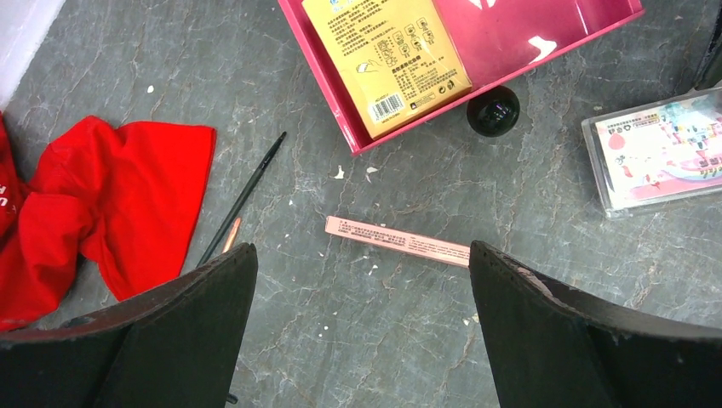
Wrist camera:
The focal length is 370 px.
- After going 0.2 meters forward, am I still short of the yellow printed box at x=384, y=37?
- nope
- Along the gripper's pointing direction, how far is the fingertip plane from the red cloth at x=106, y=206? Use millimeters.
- Close to 130 millimeters.
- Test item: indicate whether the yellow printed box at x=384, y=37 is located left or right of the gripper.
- Right, as far as I can tell.
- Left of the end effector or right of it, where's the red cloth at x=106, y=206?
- Left for the red cloth at x=106, y=206.
